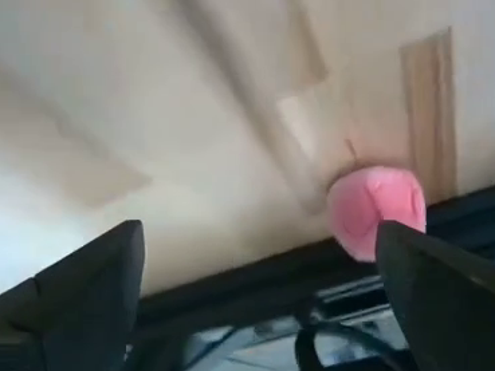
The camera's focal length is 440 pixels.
my fingertips and the pink ball: how far apart (centimetres)? No need to be exact. Leave out the unit. -> 4
